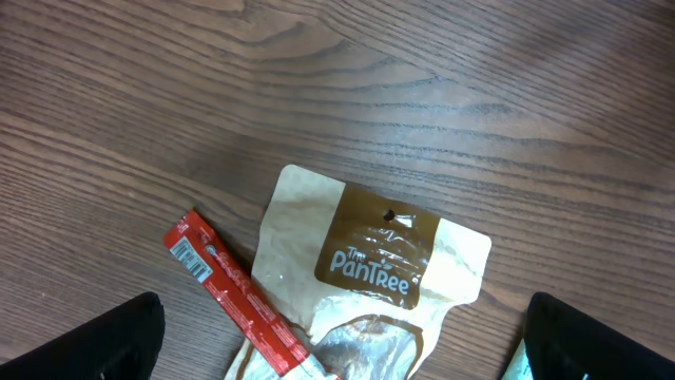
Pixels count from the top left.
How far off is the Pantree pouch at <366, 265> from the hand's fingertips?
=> 0.127 m.
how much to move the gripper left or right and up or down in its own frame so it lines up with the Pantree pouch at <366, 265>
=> 0.018 m to the right and 0.067 m down.
